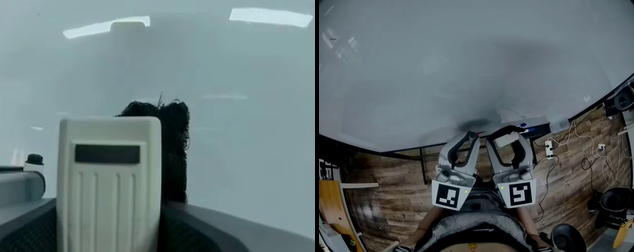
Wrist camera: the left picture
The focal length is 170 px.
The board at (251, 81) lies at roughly 19.1 centimetres from the camera.
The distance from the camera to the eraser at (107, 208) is 7.0 centimetres.
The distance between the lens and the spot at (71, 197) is 6.6 centimetres.
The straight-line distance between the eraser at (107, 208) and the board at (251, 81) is 20.0 centimetres.
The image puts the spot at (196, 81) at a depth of 19.3 centimetres.
